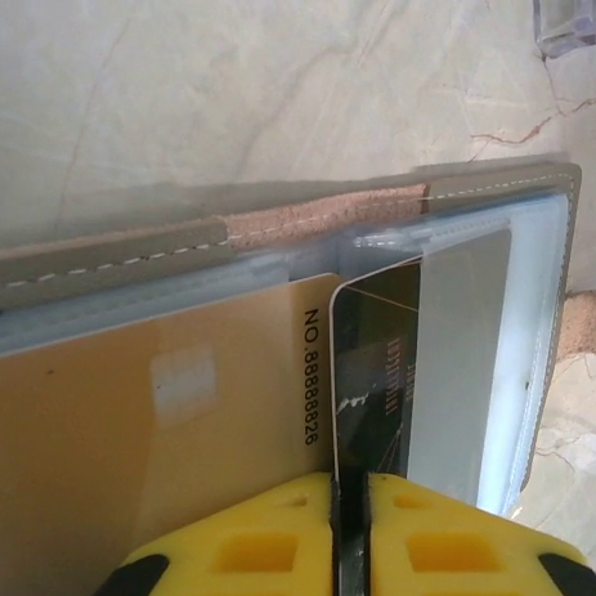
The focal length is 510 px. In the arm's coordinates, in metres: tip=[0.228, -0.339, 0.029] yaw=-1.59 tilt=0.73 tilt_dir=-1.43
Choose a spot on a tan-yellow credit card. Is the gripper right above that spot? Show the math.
Tan-yellow credit card: at (90, 444)
Where the gripper would land: (309, 469)
Offset right in the picture ≈ -0.040 m
Offset up in the picture ≈ 0.028 m
Picture right, in the arm's axes = (cos(yaw), sin(yaw)) = (cos(-1.59), sin(-1.59)) = (-0.019, -1.000)
Picture up, in the arm's axes = (-sin(yaw), cos(yaw)) = (1.000, -0.019)
Move = offset right · picture right + offset up · picture up = -0.040 · (-0.019, -1.000) + 0.028 · (1.000, -0.019) = (0.029, 0.039) m
New position = tip + move = (0.228, -0.339) + (0.029, 0.039) = (0.257, -0.300) m
Length of the move = √(0.029² + 0.039²) = 0.049 m
Lined up (within 0.02 m)? 0.049 ≥ 0.02, so no
